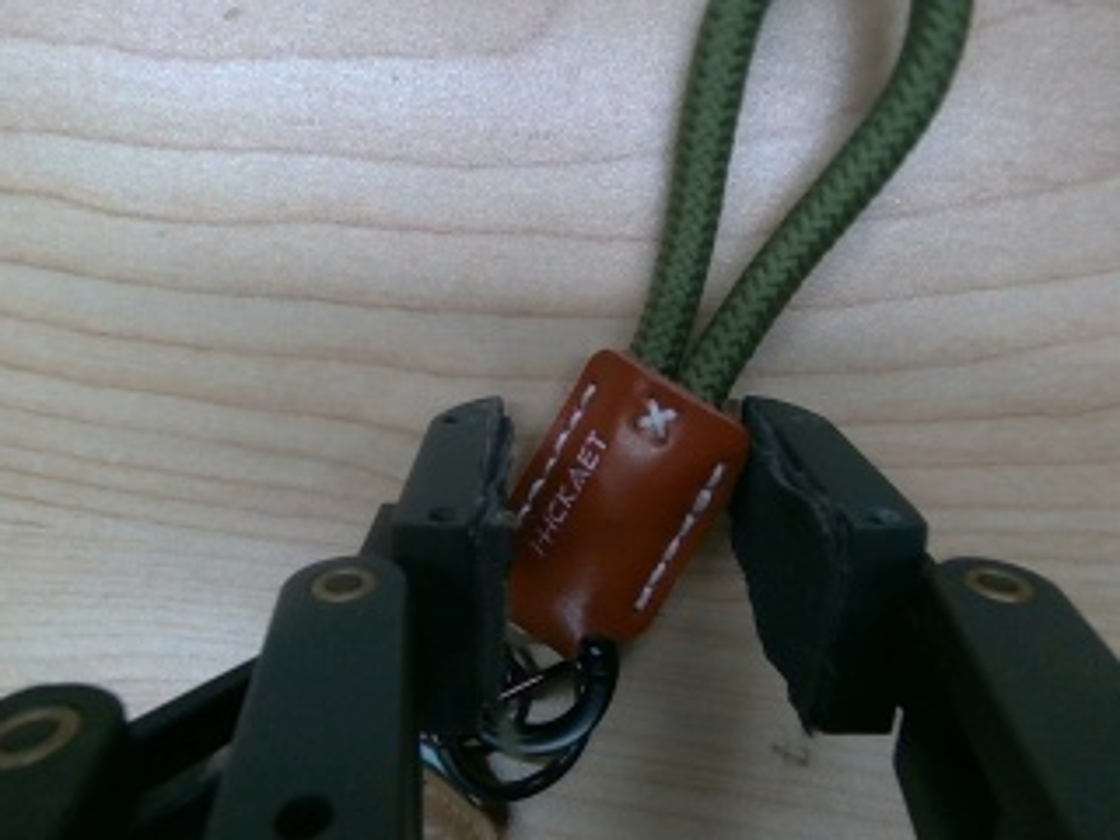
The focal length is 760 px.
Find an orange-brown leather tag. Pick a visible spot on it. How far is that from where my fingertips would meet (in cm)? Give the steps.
Where the fingertips would meet: at (622, 464), depth ≈ 11.2 cm
Orange-brown leather tag: at (621, 491), depth ≈ 8.3 cm
Ahead = object depth − fingertip depth = 8.3 − 11.2 = -2.9 cm
Right of the fingertips ≈ -0.2 cm
Down from the fingertips ≈ 0.1 cm
Total distance = √(ahead² + right² + down²) = √((-2.9)² + (-0.2)² + 0.1²) = 2.9 cm
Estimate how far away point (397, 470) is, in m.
0.110
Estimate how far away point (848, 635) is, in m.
0.071
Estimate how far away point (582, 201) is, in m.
0.103
